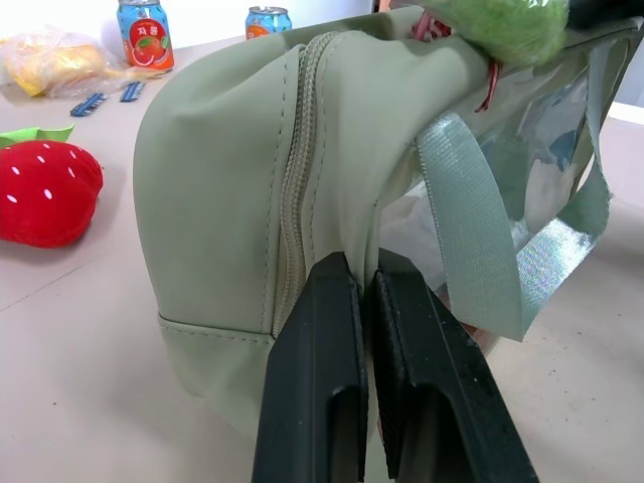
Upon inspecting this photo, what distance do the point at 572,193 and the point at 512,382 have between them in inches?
4.02

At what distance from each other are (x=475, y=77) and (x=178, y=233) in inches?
3.71

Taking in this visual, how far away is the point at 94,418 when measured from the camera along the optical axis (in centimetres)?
17.8

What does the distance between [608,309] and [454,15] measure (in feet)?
0.772

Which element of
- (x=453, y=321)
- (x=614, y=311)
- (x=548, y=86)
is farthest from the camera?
(x=614, y=311)

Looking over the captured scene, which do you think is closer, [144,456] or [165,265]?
[165,265]

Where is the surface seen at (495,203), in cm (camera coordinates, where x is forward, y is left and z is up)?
(9.3, -3.9, 0.9)

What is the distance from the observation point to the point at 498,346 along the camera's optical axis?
0.733ft

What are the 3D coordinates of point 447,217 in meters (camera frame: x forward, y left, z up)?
(0.094, -0.028, 0.006)

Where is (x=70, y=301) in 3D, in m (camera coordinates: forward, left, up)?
(0.233, 0.152, -0.036)

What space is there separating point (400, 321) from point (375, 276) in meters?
0.017

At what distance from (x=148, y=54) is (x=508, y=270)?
624mm

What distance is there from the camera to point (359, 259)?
87mm

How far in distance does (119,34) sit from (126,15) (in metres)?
0.073

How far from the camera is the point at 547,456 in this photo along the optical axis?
0.175 m

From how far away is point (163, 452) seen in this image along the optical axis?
0.548ft

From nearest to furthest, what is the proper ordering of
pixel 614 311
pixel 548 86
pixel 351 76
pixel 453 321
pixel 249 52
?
pixel 453 321
pixel 351 76
pixel 249 52
pixel 548 86
pixel 614 311

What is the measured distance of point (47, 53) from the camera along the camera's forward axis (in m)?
0.477

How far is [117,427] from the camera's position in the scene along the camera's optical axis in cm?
17.5

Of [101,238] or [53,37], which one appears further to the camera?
[53,37]

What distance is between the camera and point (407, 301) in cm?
7.1

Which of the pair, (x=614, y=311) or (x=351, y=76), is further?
(x=614, y=311)

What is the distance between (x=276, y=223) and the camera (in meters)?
0.112
